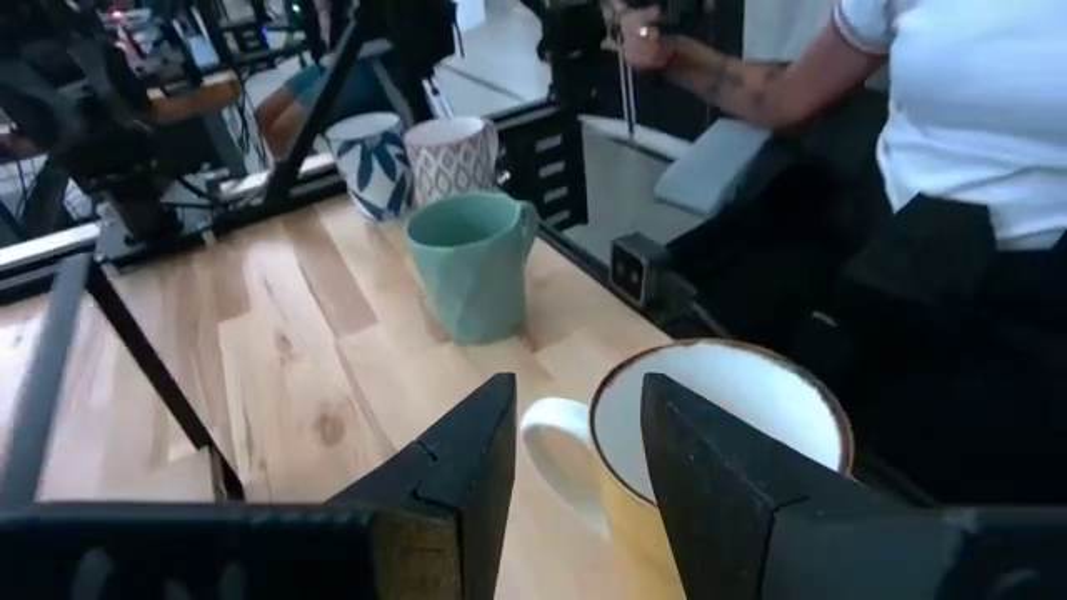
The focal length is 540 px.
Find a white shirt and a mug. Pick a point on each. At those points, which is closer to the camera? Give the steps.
White shirt: at (972, 142), depth ≈ 50.8 cm
Mug: at (464, 269), depth ≈ 38.3 cm
Comparison: 38.3 < 50.8
Answer: mug
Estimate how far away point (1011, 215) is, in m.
0.507
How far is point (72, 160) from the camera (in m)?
0.545
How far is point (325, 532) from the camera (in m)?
0.035
